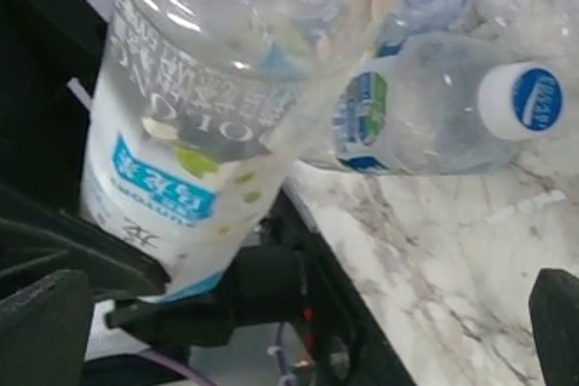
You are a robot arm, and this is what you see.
**Estimate depth: the white cap. (in cm)**
29.0 cm

**I'm about to grab the white cap. How wide is it? (in cm)**
3.3 cm

**If you measured straight from the white cap @ (x=522, y=99) to the bottle @ (x=445, y=105) with a ruler, what would you get? (in cm)**
4.0 cm

